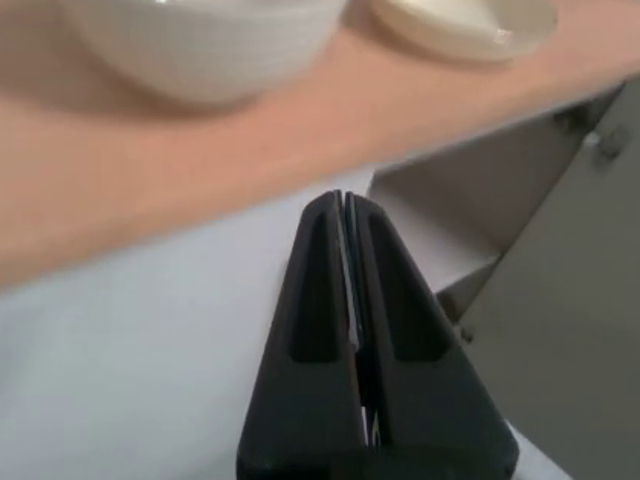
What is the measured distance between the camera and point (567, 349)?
795 millimetres

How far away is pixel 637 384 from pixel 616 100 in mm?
420

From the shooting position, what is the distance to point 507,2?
41.3cm

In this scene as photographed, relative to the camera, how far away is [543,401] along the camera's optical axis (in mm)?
878

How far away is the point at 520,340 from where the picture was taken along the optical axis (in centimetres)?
85.4

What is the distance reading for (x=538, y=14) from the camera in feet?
1.291

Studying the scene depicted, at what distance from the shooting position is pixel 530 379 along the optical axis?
874mm

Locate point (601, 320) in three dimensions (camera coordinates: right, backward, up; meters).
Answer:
(0.412, -0.737, -0.118)

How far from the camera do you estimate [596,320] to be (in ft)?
2.436

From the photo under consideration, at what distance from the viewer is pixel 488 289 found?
87.0 cm

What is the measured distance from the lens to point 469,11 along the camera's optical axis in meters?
0.419

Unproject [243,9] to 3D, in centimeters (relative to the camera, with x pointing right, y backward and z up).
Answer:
(-3.3, -21.3, 9.9)

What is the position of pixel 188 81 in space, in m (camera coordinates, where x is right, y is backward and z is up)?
(-0.065, -0.243, 0.078)
